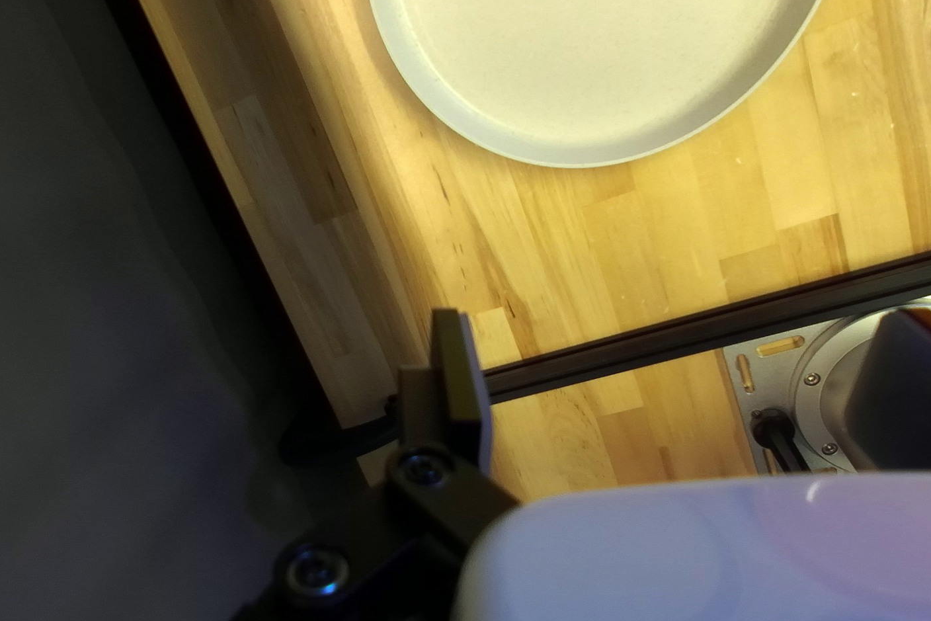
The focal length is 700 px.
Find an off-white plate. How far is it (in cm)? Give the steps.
Location: (577, 63)
Edges: (397, 66), (774, 66)
Size in the image = 774 − 397 = 377 px
True size ≈ 21.4 cm
Depth = focal length × true size ÷ size in the image = 700 × 21.4 ÷ 377 = 39.7 cm
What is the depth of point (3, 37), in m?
0.492
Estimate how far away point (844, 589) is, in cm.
6.6
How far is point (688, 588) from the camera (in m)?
0.067
